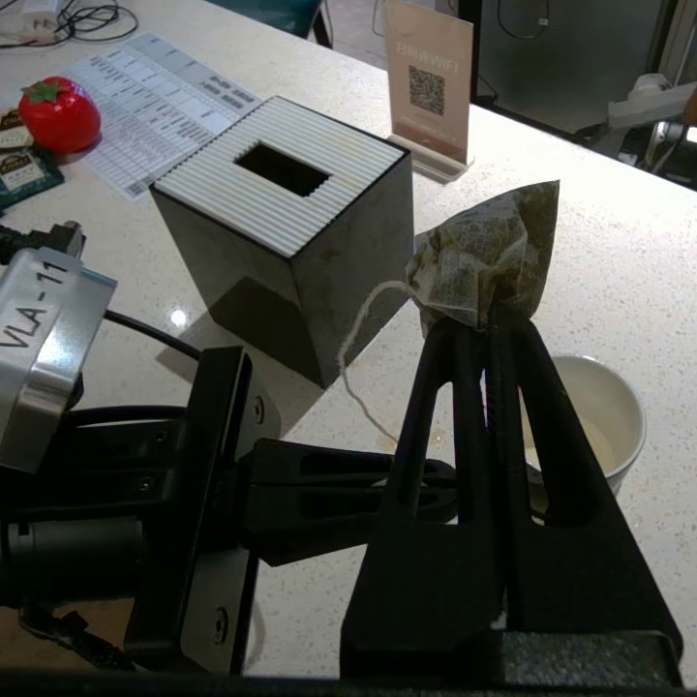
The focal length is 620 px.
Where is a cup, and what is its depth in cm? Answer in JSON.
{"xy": [606, 400], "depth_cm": 40.4}
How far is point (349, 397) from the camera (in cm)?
50.7
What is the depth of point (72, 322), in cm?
18.6
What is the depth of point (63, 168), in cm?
68.5
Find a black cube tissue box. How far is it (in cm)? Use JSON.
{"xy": [284, 204], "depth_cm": 41.5}
